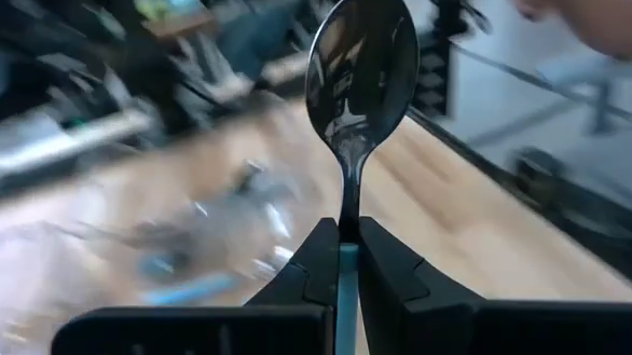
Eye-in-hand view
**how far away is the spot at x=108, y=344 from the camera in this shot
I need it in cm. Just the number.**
3.6

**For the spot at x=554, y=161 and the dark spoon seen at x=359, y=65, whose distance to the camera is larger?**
spot at x=554, y=161

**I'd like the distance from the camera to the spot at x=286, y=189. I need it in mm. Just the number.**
485

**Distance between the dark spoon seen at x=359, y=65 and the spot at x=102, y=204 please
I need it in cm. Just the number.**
57.0

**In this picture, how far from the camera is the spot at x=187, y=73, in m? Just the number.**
0.659

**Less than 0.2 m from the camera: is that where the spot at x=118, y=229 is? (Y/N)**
N

